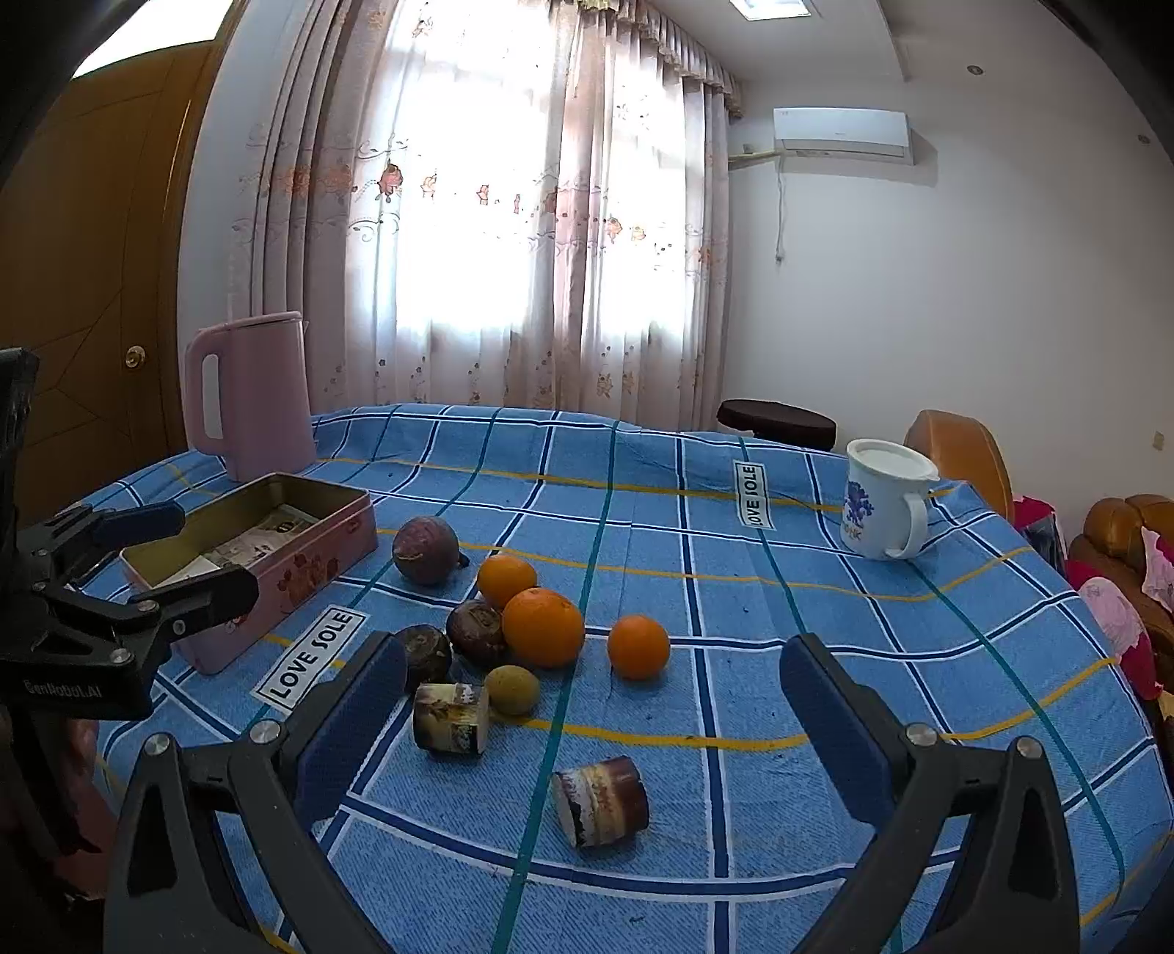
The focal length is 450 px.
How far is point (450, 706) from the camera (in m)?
0.173
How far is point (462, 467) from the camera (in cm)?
51.8
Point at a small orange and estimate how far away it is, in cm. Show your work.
Pixel: (639, 646)
Endpoints: (639, 614), (639, 682)
Size in the image = 682 − 614 = 68 px
Physical size ≈ 3.7 cm
Depth = focal length × physical size ÷ size in the image = 450 × 3.7 ÷ 68 = 24.5 cm
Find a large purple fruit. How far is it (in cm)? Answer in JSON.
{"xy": [426, 551], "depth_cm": 28.8}
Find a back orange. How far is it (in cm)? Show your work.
Pixel: (507, 580)
Endpoints: (481, 593), (526, 561)
Size in the image = √((526 − 481)² + (593 − 561)²) = 55 px
Physical size ≈ 3.7 cm
Depth = focal length × physical size ÷ size in the image = 450 × 3.7 ÷ 55 = 30.3 cm
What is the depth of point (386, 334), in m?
1.102
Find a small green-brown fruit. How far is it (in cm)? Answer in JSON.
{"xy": [512, 690], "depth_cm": 20.2}
